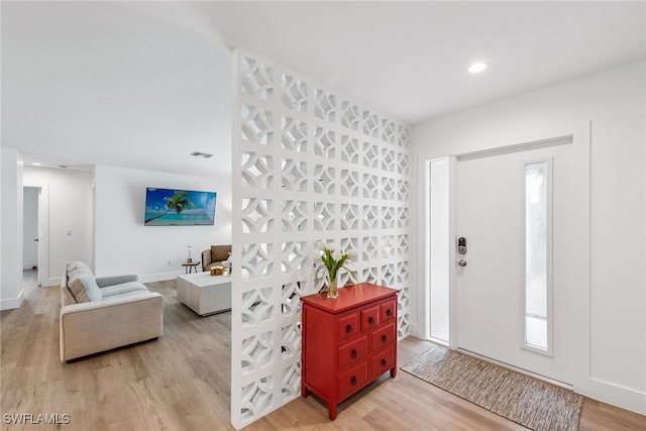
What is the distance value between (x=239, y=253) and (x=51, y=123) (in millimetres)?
3364

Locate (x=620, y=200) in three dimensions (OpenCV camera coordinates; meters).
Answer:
(2.22, -0.11, 2.04)

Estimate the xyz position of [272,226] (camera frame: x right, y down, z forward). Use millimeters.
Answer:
(-379, 83, 2023)

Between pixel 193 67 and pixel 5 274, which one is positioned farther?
pixel 5 274

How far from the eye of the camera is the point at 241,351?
1838mm

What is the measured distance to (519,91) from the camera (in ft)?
8.02

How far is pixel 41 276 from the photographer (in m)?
5.44

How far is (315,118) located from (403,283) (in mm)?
2112

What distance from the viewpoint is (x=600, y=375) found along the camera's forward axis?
2.08m

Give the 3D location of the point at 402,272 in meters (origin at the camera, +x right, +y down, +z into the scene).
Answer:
(0.93, 0.67, 3.21)

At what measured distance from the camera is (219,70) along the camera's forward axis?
2.25 meters

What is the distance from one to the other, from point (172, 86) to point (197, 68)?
450mm

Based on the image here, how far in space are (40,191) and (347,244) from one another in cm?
656

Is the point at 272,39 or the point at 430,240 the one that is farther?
the point at 430,240

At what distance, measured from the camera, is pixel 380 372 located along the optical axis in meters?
2.24

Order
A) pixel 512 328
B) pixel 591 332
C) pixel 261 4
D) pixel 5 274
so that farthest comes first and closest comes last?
pixel 5 274 → pixel 512 328 → pixel 591 332 → pixel 261 4

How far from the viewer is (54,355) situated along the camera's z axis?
2723 millimetres

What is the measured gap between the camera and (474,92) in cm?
247

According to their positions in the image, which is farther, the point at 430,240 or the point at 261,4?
the point at 430,240

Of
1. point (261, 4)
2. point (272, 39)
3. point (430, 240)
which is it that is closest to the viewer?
point (261, 4)

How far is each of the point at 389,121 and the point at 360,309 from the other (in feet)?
6.74

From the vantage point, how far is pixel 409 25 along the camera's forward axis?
163cm

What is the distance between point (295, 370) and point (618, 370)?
241cm
